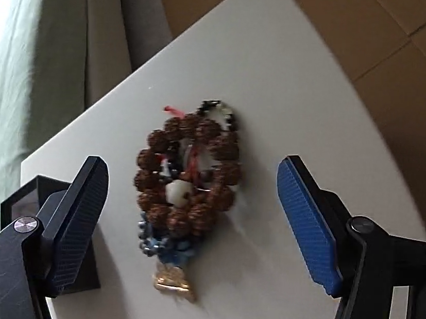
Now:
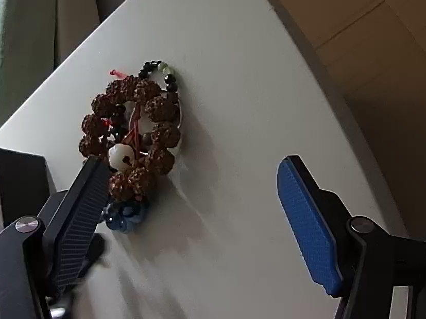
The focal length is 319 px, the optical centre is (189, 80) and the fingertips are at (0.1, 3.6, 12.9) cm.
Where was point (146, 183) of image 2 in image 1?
[208, 219]
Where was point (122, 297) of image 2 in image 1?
out of view
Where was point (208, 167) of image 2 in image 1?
[267, 203]
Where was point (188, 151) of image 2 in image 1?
[248, 188]
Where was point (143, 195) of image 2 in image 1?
[202, 230]
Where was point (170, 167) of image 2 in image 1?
[231, 204]
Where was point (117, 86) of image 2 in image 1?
[177, 123]
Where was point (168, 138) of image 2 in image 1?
[231, 176]
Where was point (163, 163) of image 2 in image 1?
[225, 200]
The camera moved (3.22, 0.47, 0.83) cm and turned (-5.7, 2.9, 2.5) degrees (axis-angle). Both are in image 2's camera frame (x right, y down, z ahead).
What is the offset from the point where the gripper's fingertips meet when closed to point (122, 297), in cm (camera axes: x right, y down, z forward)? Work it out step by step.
Same point in image 1: out of view, so can't triangulate
Estimated depth: about 19.9 cm
Right of the camera: about -5.2 cm
Down from the camera: about 16.7 cm
Offset = (right, down, depth) - fingertips = (-5.2, 16.7, 19.9) - (0.1, 3.6, 12.9) = (-5.3, 13.1, 7.0) cm
Between the fingers? no
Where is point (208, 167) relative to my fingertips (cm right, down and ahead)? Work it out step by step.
Same point in image 1: (267, 203)
Lens distortion: too large to triangulate
Estimated depth: about 19.0 cm
Right of the camera: about 1.2 cm
Down from the camera: about 5.4 cm
Offset = (right, down, depth) - fingertips = (1.2, 5.4, 19.0) - (0.1, 3.6, 12.9) = (1.1, 1.8, 6.1) cm
Between the fingers? no
